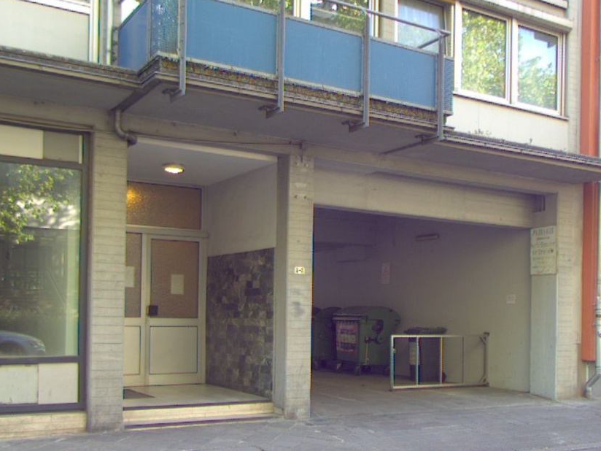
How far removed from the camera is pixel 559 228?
12346 millimetres

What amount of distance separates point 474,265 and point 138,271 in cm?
656

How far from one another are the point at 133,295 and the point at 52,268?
2029 millimetres

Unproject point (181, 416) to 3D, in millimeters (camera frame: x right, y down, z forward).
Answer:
(-1494, 2289, 8779)

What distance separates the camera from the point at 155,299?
11.1m

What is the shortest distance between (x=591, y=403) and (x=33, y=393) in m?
8.35

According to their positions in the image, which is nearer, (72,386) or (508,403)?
(72,386)

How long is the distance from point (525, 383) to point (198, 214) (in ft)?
20.7

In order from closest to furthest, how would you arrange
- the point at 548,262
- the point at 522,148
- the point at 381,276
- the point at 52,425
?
1. the point at 52,425
2. the point at 522,148
3. the point at 548,262
4. the point at 381,276

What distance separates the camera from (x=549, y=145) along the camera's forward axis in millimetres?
11015

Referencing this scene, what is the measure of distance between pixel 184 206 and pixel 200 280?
1183 mm

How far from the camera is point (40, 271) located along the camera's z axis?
31.7ft

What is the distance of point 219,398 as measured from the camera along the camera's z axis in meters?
11.3

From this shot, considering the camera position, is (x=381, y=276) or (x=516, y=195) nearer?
(x=516, y=195)

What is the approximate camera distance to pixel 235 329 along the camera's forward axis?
11.2m

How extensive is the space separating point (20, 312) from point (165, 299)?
2351 millimetres

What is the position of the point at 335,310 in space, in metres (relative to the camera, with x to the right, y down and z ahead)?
(0.78, 1.84, 16.01)

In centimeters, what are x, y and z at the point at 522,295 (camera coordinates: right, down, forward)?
(397, 122, 1290)

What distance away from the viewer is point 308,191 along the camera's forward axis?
10380 mm

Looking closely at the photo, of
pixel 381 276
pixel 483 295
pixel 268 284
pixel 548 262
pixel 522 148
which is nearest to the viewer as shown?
pixel 268 284

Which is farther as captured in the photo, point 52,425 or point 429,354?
point 429,354

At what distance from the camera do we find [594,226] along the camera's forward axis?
1237cm

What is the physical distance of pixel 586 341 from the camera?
1227cm
